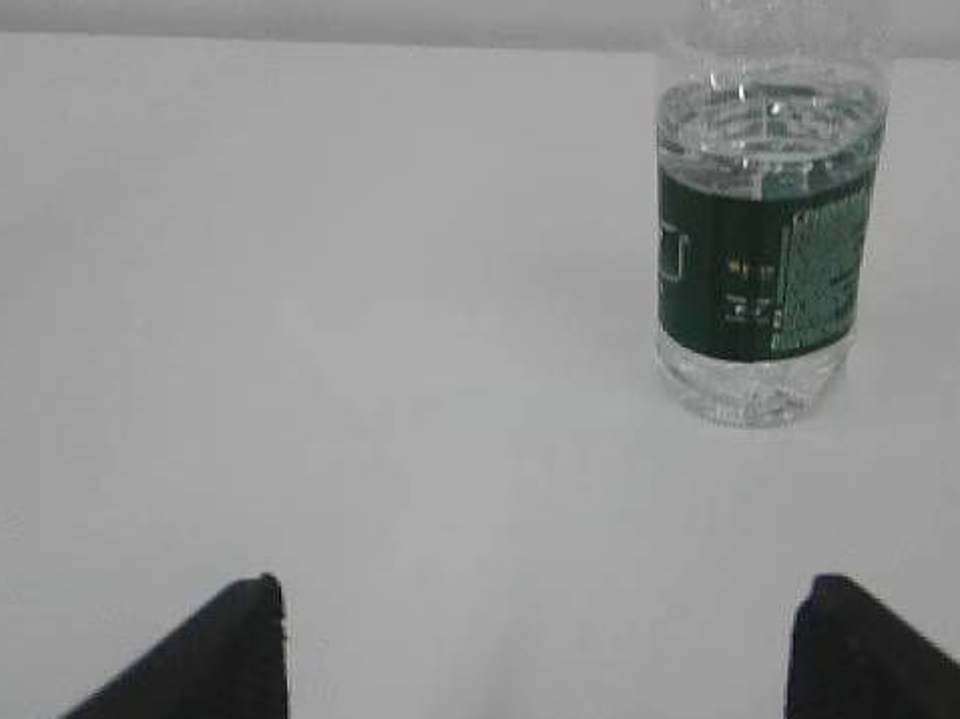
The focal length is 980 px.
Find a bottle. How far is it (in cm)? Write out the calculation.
Location: (772, 63)
Endpoints: (659, 193), (870, 193)
Size in the image = 870 - 659 = 211 px
Real size ≈ 5.5 cm
Distance from the camera = focal length · real size / size in the image = 980 · 5.5 / 211 = 25.5 cm
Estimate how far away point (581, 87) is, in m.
0.50
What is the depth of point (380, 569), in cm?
26.9
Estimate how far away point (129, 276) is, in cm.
39.5
